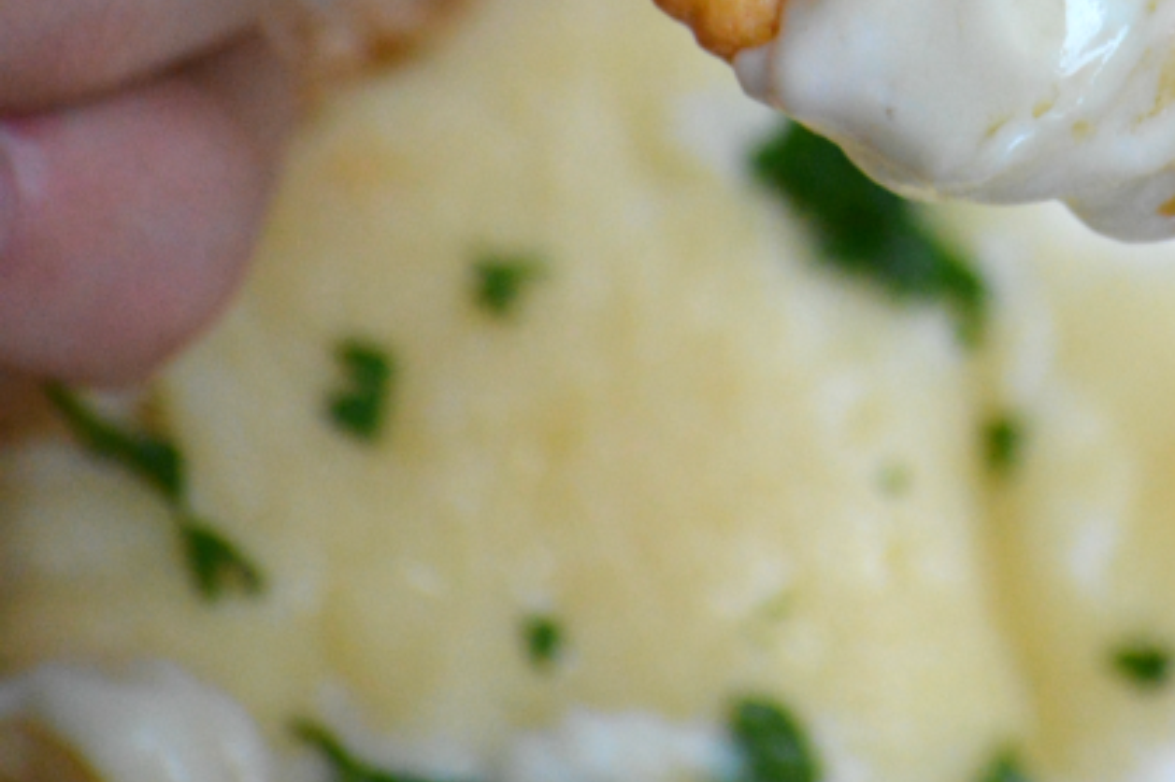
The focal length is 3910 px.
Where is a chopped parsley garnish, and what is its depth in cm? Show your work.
Position in the image: (867, 228)
Edge pixels: (764, 141), (985, 323)
Span in pixels = sqrt((985 - 764)^2 + (323 - 141)^2) = 286 px
Physical span ≈ 1.9 cm
Distance from the camera = focal length * physical span / span in pixels = 3910 * 1.9 / 286 = 26.0 cm
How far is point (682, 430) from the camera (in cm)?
25.8
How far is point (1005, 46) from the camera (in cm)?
19.0
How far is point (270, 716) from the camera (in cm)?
24.3
